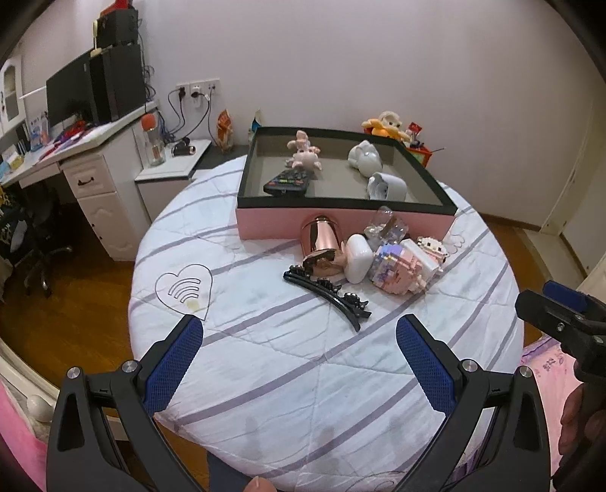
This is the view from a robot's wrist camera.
(1) What is the true 3D distance from the round bench at column 265, row 363 to the surface at column 368, row 423?
Solution: It's about 99 mm.
(2) The surface at column 204, row 425 closer than 65 mm to the lens?
Solution: No
(3) How much distance separates the camera from the remote at column 288, row 181?
Solution: It's about 248 mm away.
(4) How far back from the lens is the surface at column 250, row 444?
Solution: The depth is 127 mm.
(5) Which is at less depth: the white case at column 358, row 257 or the surface at column 172, row 181?
Solution: I'd say the white case at column 358, row 257.
(6) From the camera, how far is the pink rabbit figurine at column 303, row 154?
Solution: I'd say 350 mm.
(7) The surface at column 102, row 274 and the surface at column 368, row 423: which is further from the camera?
Solution: It would be the surface at column 102, row 274.
